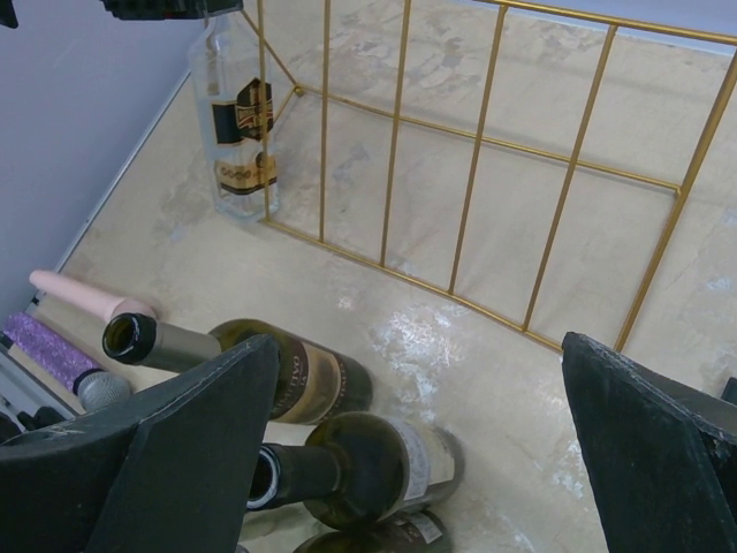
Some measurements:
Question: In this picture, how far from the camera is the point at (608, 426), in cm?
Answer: 11.5cm

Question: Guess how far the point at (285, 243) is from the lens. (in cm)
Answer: 63.7cm

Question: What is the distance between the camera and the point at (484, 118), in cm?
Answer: 56.1cm

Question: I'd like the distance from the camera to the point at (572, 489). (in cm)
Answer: 42.8cm

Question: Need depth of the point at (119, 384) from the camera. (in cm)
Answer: 63.7cm

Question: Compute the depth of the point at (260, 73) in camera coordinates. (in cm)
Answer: 54.2cm

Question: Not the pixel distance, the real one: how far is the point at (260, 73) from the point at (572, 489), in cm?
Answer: 51.4cm

